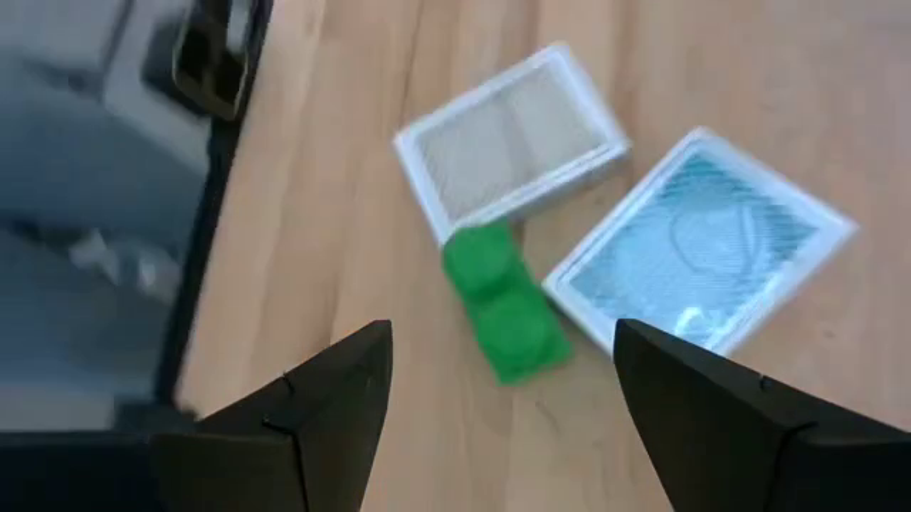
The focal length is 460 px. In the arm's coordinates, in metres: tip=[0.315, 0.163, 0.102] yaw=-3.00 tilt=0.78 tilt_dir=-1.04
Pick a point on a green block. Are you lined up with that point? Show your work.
Green block: at (523, 343)
Where the gripper would land if lowered straight down: (562, 376)
Gap right in the image ≈ -0.008 m
Gap up in the image ≈ 0.008 m
Image right, in the arm's axes = (cos(yaw), sin(yaw)) = (cos(-3.00), sin(-3.00)) = (-0.990, -0.141)
Image up, in the arm's axes = (-sin(yaw), cos(yaw)) = (0.141, -0.990)
Move = gap right × image right + gap up × image up = -0.008 × (-0.990, -0.141) + 0.008 × (0.141, -0.990) = (0.009, -0.007) m
Goal = tip + move = (0.315, 0.163) + (0.009, -0.007) = (0.324, 0.156) m
Length of the move = √(0.009² + (-0.007)²) = 0.011 m
Lined up (within 0.02 m)? 0.011 < 0.02, so yes
